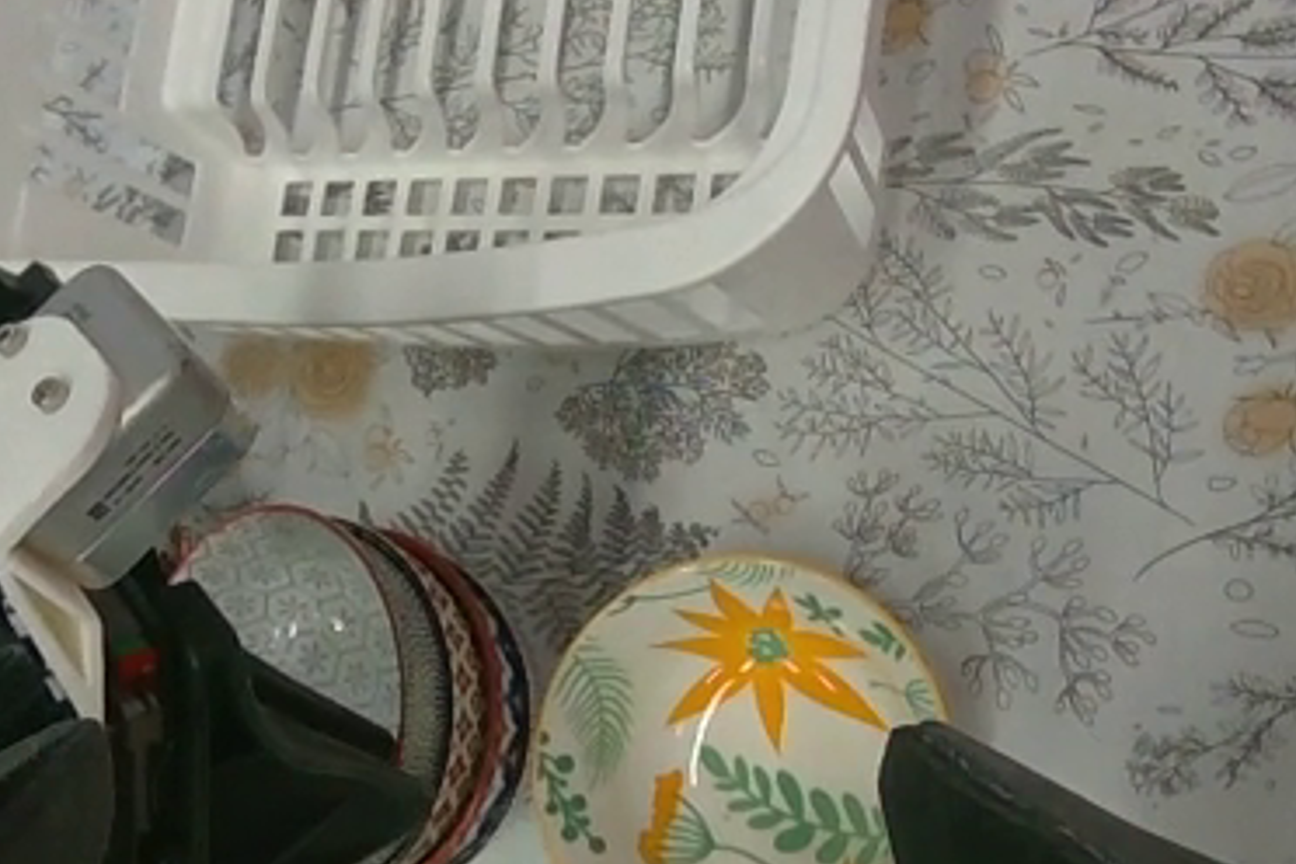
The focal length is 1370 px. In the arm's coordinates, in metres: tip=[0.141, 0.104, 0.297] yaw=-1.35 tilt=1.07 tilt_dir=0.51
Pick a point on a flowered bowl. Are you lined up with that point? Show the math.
Flowered bowl: pixel (722, 708)
Where the gripper would land, going straight down: (961, 702)
Gap right in the image ≈ -0.072 m
Gap up in the image ≈ -0.001 m
Image right, in the arm's axes = (cos(yaw), sin(yaw)) = (cos(-1.35), sin(-1.35)) = (0.219, -0.976)
Image up, in the arm's axes = (-sin(yaw), cos(yaw)) = (0.976, 0.219)
Move = gap right × image right + gap up × image up = -0.072 × (0.219, -0.976) + (-0.001) × (0.976, 0.219) = (-0.017, 0.070) m
New position = tip + move = (0.141, 0.104) + (-0.017, 0.070) = (0.124, 0.174) m
Distance to move = √((-0.017)² + 0.070²) = 0.072 m
Lined up (within 0.02 m)? 0.072 ≥ 0.02, so no
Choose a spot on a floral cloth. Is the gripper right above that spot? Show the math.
Floral cloth: pixel (1196, 419)
Where the gripper would land, going straight down: (961, 702)
Gap right in the image ≈ 0.067 m
Gap up in the image ≈ 0.081 m
Image right, in the arm's axes = (cos(yaw), sin(yaw)) = (cos(-1.35), sin(-1.35)) = (0.219, -0.976)
Image up, in the arm's axes = (-sin(yaw), cos(yaw)) = (0.976, 0.219)
Move = gap right × image right + gap up × image up = 0.067 × (0.219, -0.976) + 0.081 × (0.976, 0.219) = (0.094, -0.048) m
New position = tip + move = (0.141, 0.104) + (0.094, -0.048) = (0.235, 0.056) m
Distance to move = √(0.094² + (-0.048)²) = 0.106 m
Lined up (within 0.02 m)? 0.106 ≥ 0.02, so no
